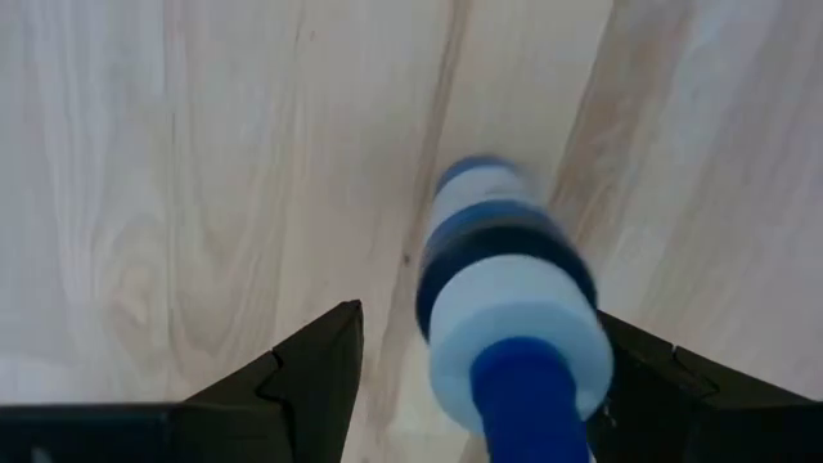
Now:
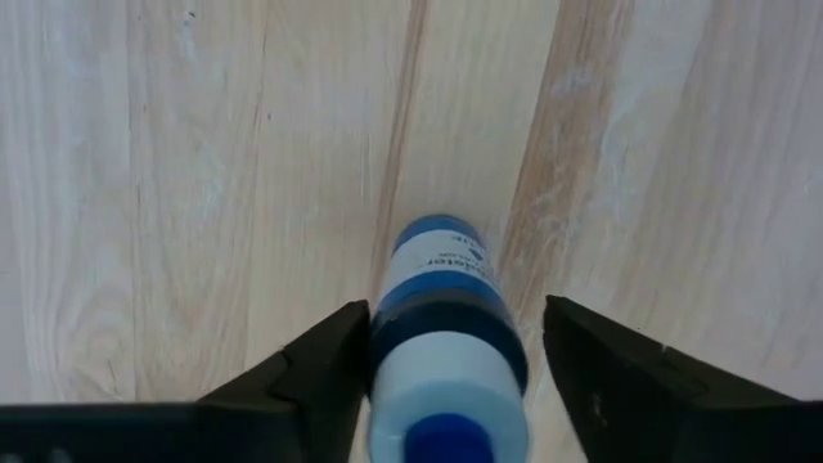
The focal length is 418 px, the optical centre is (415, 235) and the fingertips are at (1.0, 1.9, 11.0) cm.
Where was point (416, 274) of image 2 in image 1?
[461, 209]
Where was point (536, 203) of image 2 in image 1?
[595, 142]
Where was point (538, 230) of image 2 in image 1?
[593, 173]
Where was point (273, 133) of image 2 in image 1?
[314, 54]
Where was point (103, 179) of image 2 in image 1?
[136, 105]
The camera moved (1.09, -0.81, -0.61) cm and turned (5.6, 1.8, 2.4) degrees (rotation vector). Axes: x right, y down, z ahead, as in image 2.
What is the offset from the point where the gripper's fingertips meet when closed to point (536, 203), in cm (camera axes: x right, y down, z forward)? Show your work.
Same point in image 1: (595, 142)
Lens distortion: small
Without the rotation = (595, 142) rotated by (-5.6, -1.8, -2.4) degrees = (574, 178)
Shift in x = 574 − 536 = 38 px
Pixels from centre = 574 − 415 = 159 px
Depth = (focal length × move right − pixels from centre × move ahead) ÷ shift = (418 × 1.09 − 159 × (-0.61)) ÷ 38 = (455.62 − (-96.99)) ÷ 38 = 552.61 ÷ 38 = 14.5 cm
Right of the camera = (x − centre x) × depth ÷ focal length = (536 − 415) × 14.5 ÷ 418 = 4.2 cm
Down from the camera = (y − centre y) × depth ÷ focal length = (203 − 235) × 14.5 ÷ 418 = -1.1 cm
From the fingertips = (right, down, depth) − fingertips = (4.2, -1.1, 14.5) − (1.0, 1.9, 11.0) = (3.2, -3.0, 3.5) cm
Between the fingers? no
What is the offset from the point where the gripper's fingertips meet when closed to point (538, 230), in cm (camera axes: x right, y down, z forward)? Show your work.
Same point in image 1: (593, 173)
Lens distortion: small
Without the rotation = (593, 173) rotated by (-5.6, -1.8, -2.4) degrees = (574, 208)
Shift in x = 574 − 538 = 36 px
Pixels from centre = 574 − 415 = 159 px
Depth = (focal length × move right − pixels from centre × move ahead) ÷ shift = (418 × 1.09 − 159 × (-0.61)) ÷ 36 = (455.62 − (-96.99)) ÷ 36 = 552.61 ÷ 36 = 15.4 cm
Right of the camera = (x − centre x) × depth ÷ focal length = (538 − 415) × 15.4 ÷ 418 = 4.5 cm
Down from the camera = (y − centre y) × depth ÷ focal length = (230 − 235) × 15.4 ÷ 418 = -0.2 cm
From the fingertips = (right, down, depth) − fingertips = (4.5, -0.2, 15.4) − (1.0, 1.9, 11.0) = (3.5, -2.1, 4.4) cm
Between the fingers? no
